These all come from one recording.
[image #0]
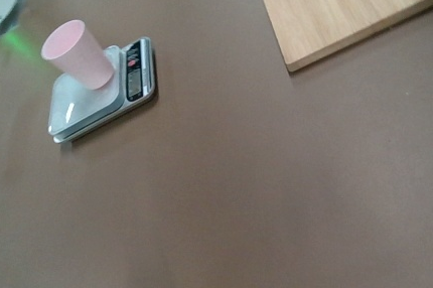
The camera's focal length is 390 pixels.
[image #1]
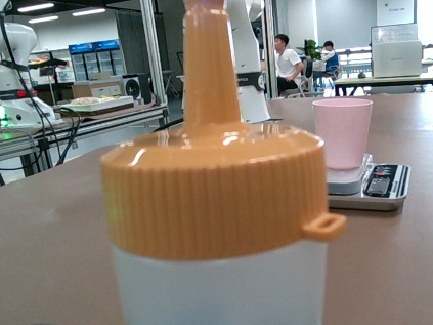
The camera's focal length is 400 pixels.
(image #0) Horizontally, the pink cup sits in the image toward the left.
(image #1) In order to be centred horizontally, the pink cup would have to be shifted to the left.
